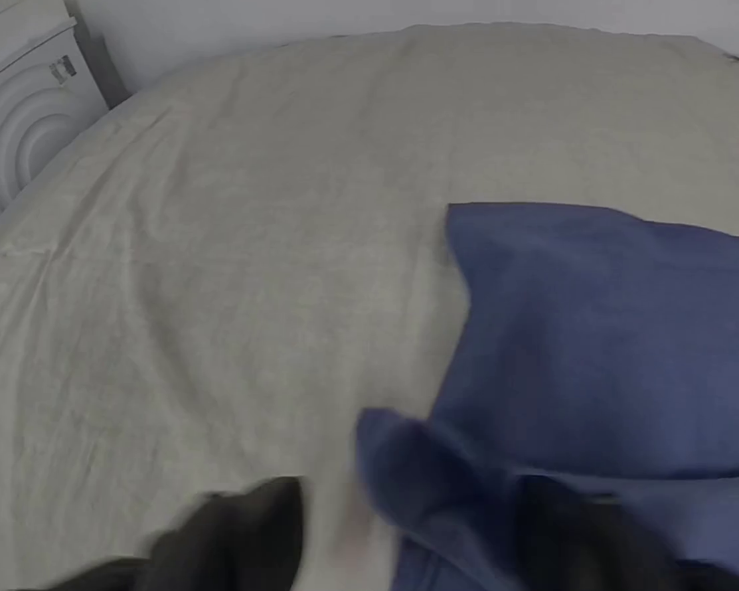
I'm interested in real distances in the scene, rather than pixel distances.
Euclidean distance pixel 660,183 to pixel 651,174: 1.1 centimetres
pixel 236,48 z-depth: 84.4 centimetres
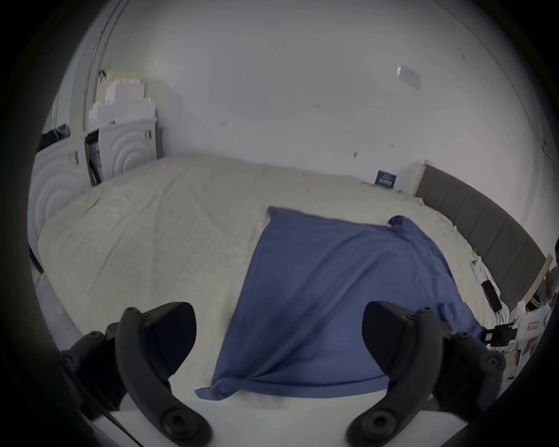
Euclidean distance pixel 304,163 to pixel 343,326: 108.6 centimetres
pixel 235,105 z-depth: 94.6 centimetres
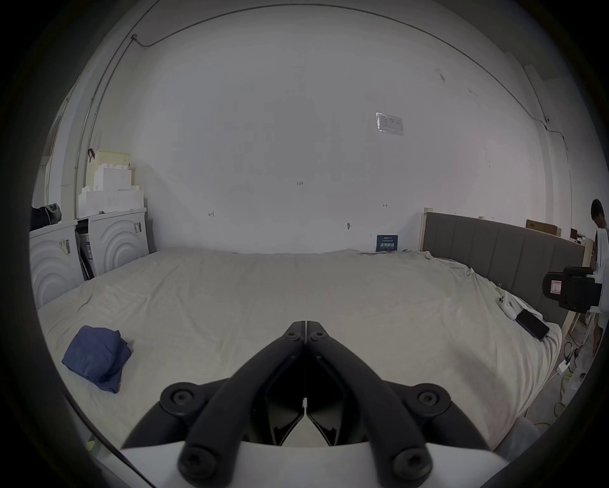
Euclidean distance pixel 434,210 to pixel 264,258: 134.7 centimetres
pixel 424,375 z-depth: 25.3 centimetres
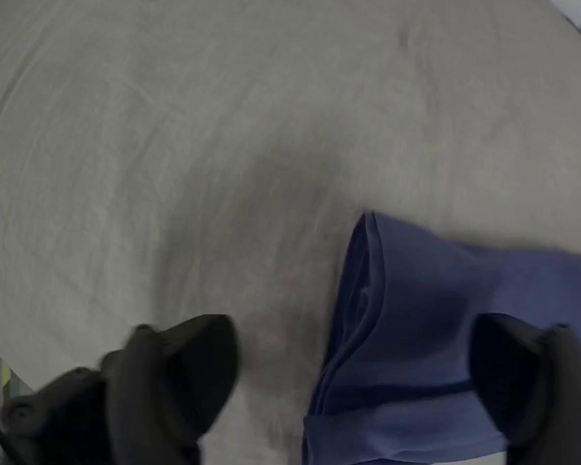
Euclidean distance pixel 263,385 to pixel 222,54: 18.6 centimetres
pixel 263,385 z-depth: 11.1 centimetres
